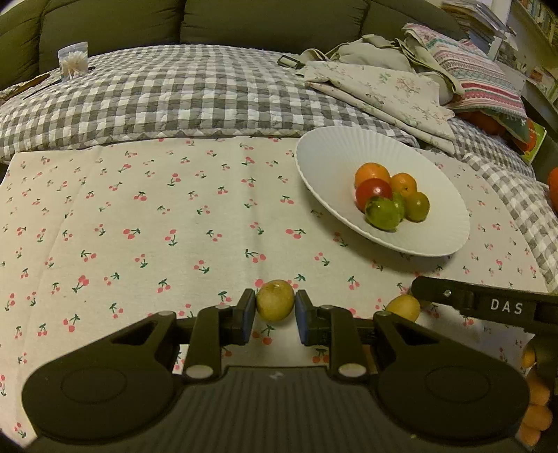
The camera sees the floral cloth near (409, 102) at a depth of 17.5 in.
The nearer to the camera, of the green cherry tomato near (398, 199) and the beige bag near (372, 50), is the green cherry tomato.
